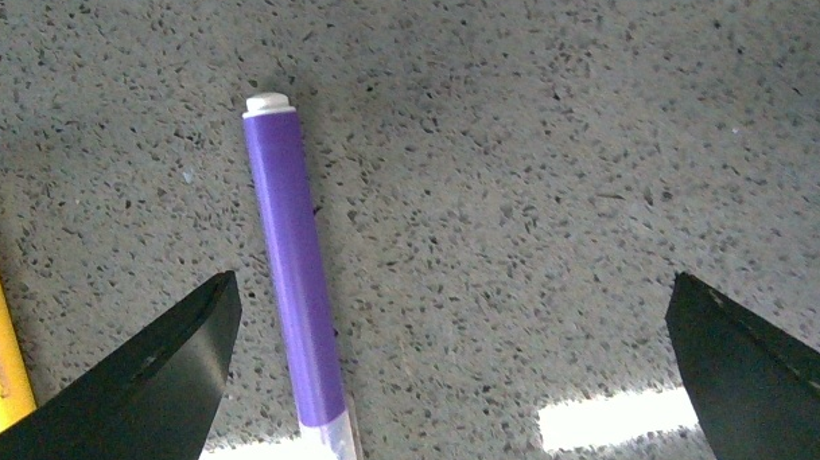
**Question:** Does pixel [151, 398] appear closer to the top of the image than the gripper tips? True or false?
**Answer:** False.

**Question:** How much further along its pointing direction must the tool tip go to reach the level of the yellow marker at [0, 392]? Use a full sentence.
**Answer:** Ignoring sideways offset, the yellow marker at [0, 392] is ahead of the fingertips along the gripper's pointing direction by 2.9 cm.

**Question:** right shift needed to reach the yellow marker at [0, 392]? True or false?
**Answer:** False

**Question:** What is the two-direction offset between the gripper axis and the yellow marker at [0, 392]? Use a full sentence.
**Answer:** To line the gripper up with the yellow marker at [0, 392] in its own frame, it should move 12.8 cm to the left and 6.5 cm down.

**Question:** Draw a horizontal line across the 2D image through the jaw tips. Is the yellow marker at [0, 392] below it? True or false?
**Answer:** True.

